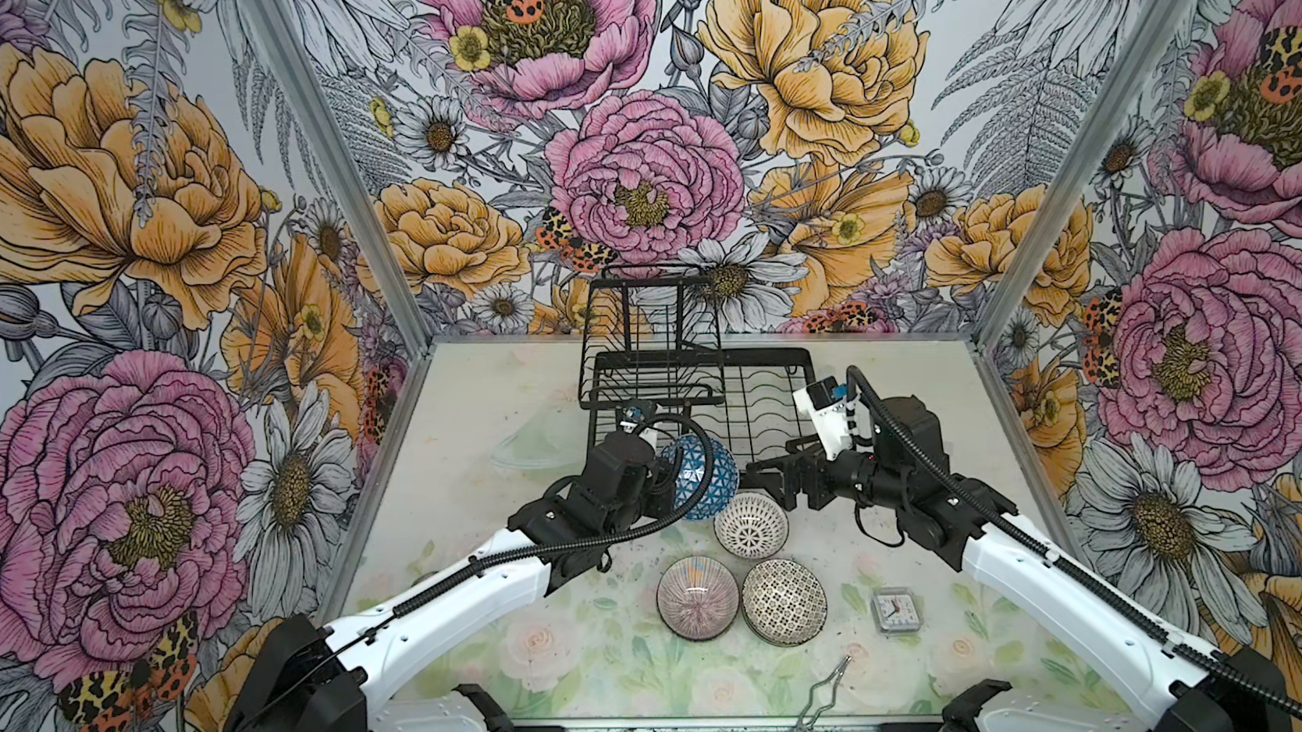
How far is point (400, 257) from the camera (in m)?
1.12
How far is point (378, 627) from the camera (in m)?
0.45
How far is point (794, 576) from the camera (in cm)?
85.1
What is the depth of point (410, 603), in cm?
47.1
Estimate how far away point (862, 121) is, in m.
0.94
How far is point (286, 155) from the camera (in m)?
0.86
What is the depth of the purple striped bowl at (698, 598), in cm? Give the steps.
Endpoints: (660, 580), (735, 617)
Physical size ≈ 11.6 cm
Apparent size = √((735 - 660)² + (617 - 580)²) = 84 px
Focal length ≈ 590 px
Distance from the camera = focal length · physical size / apparent size = 590 · 11.6 / 84 = 81.5 cm
